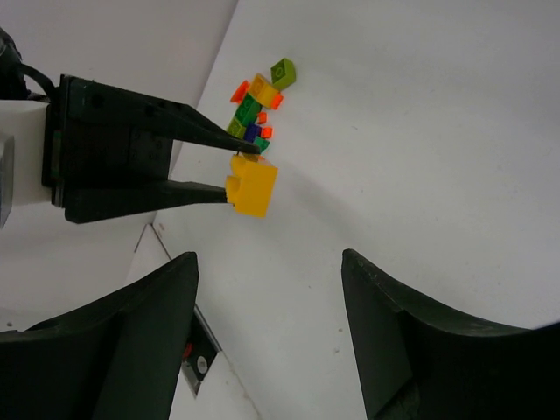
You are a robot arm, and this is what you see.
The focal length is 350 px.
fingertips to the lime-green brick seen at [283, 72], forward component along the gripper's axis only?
I'd say 406mm.
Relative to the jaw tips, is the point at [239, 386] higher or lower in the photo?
The point at [239, 386] is lower in the photo.
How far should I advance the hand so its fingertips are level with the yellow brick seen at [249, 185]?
Approximately 62mm.
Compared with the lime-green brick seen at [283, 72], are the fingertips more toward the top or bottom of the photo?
The fingertips are nearer the bottom of the photo than the lime-green brick seen at [283, 72].
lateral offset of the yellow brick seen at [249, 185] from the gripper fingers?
Roughly 13mm to the left for the yellow brick seen at [249, 185].
